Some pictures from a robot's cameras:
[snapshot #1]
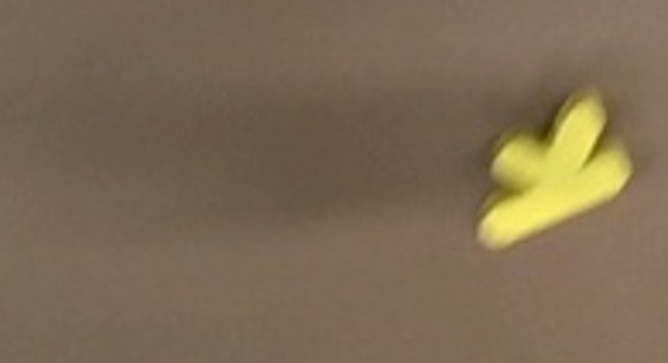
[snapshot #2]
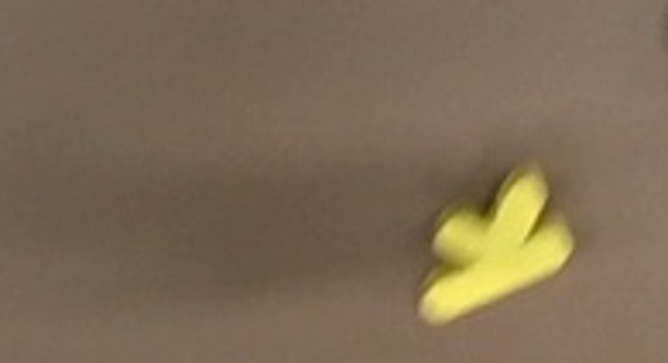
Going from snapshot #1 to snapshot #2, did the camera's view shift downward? no
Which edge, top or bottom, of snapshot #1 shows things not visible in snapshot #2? bottom
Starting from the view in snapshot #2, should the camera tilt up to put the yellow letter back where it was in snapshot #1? no
